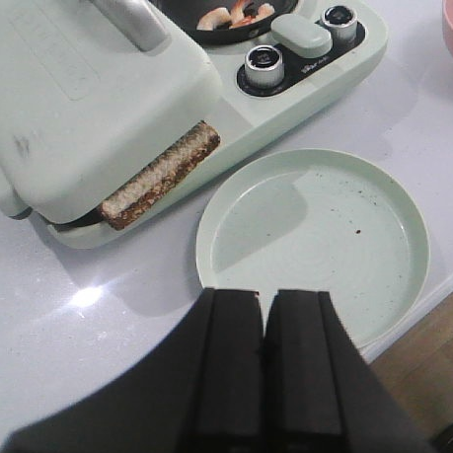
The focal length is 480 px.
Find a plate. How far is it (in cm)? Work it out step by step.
Position in the image: (304, 219)
Opposite edges: (210, 200), (425, 276)
Size in the image = sqrt((425 - 210)^2 + (276 - 200)^2) = 228 px
Physical size: about 18.3 cm
Depth = focal length * physical size / size in the image = 480 * 18.3 / 228 = 38.5 cm
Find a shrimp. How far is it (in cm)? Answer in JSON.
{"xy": [217, 17], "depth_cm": 47.1}
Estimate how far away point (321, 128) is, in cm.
47.1
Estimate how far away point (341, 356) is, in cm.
8.9
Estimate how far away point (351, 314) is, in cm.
36.9
